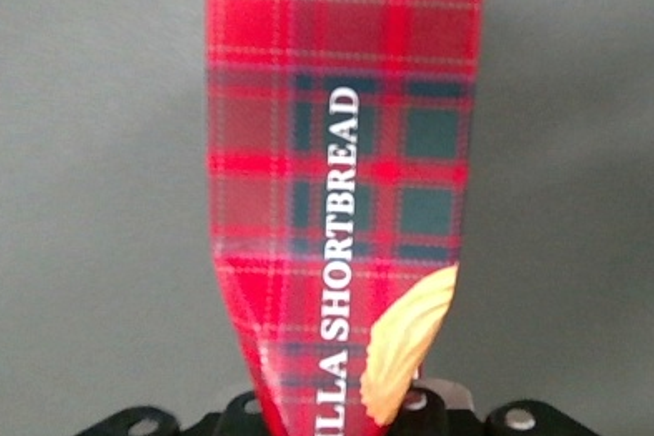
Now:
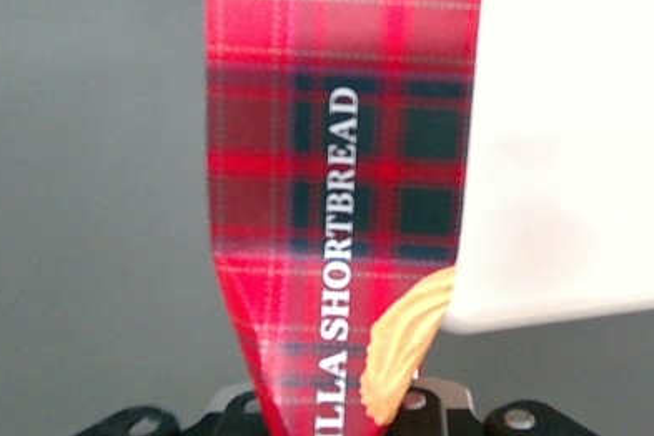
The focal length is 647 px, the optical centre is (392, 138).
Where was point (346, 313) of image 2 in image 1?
moved
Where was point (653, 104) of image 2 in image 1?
out of view
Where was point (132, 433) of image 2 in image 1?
on the gripper
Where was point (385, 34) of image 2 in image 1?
moved
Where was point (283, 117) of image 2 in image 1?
moved
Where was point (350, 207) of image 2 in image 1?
moved
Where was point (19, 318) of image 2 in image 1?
[578, 185]
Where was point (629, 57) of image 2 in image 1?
out of view
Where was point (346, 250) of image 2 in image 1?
moved
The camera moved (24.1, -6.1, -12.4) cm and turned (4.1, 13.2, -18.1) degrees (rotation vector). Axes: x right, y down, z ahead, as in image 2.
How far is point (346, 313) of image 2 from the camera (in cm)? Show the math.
Same point in image 1: it moved, so can't triangulate
Estimated depth ≈ 9.9 cm
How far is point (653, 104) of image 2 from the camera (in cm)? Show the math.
Same point in image 1: out of view, so can't triangulate
Estimated depth ≈ 43.9 cm
